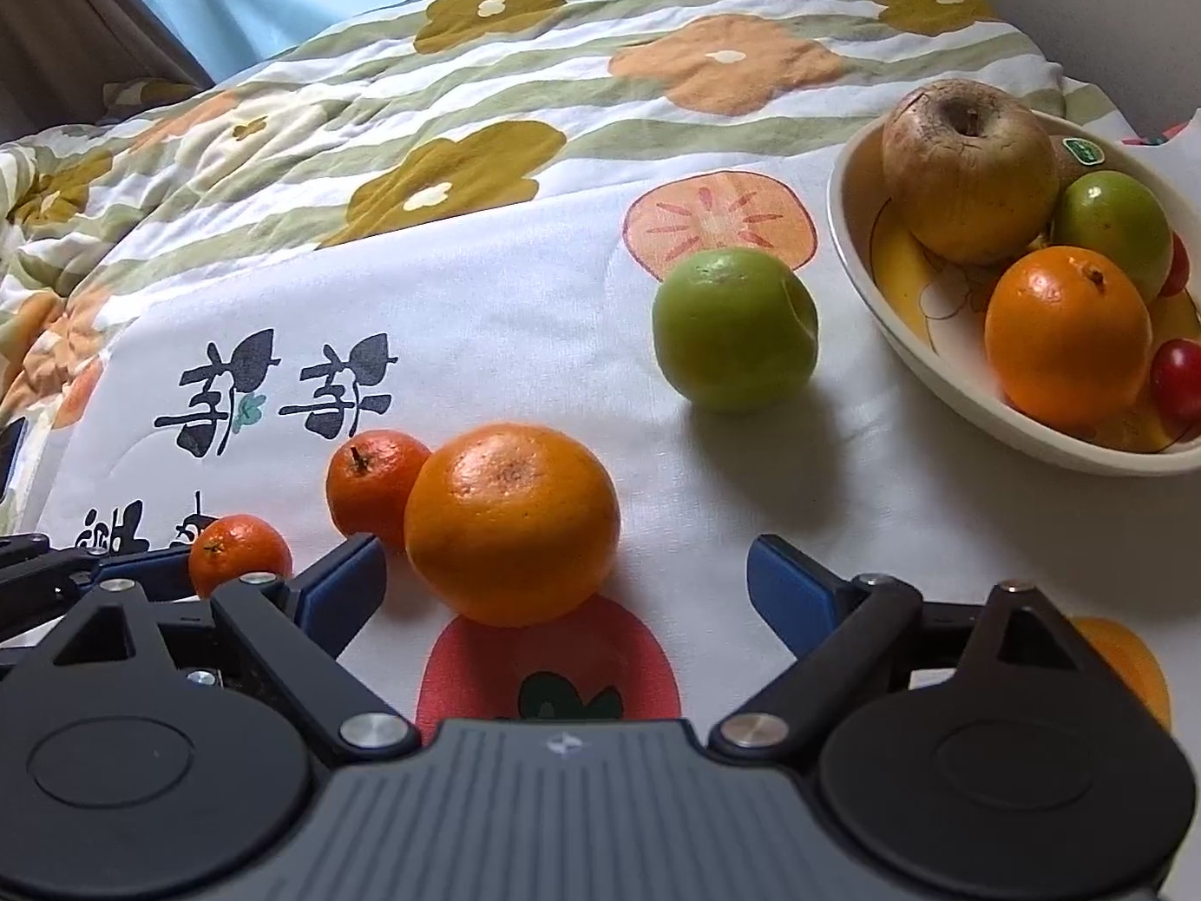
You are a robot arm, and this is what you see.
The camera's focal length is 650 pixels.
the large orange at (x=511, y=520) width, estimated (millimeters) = 57
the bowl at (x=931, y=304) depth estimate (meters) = 0.21
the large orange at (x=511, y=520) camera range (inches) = 6
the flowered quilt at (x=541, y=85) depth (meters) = 0.73
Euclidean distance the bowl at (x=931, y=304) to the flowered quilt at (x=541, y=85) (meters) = 0.64
